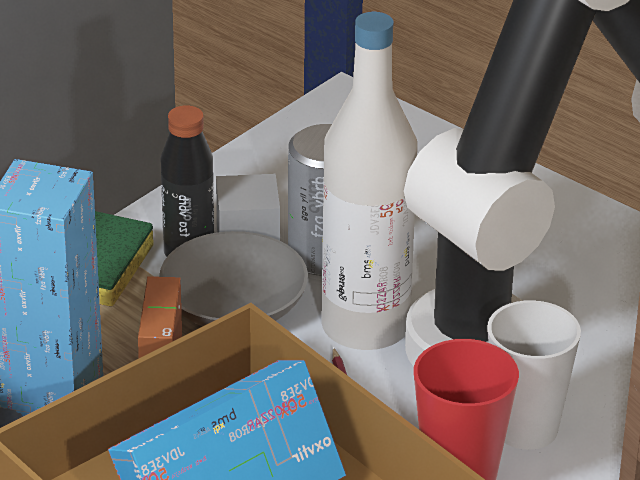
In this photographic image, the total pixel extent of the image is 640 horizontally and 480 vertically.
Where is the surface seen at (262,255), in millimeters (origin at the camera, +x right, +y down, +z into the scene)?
(-50, 14, 2184)

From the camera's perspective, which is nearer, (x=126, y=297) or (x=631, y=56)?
(x=631, y=56)

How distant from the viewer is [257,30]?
4113 millimetres

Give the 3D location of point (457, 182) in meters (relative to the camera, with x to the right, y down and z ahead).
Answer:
(0.109, -0.046, 1.983)

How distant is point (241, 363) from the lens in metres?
2.061

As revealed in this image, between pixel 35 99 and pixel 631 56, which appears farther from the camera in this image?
pixel 35 99

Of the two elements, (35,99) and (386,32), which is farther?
(35,99)

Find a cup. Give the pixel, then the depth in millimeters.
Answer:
(539, 366), 1948 millimeters

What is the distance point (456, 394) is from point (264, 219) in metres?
0.304

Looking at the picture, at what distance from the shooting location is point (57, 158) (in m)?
2.561

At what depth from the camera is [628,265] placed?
2.212m

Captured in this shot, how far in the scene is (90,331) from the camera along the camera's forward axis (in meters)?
2.009

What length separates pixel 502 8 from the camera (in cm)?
417.7

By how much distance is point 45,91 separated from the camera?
250.3 cm

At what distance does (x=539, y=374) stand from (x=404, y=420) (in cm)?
11.6

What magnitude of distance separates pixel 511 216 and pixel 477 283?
0.250 feet

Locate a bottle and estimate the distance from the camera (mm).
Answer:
(186,179), 2151 mm

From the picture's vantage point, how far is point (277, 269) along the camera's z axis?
7.136 feet

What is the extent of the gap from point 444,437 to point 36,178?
0.373 metres
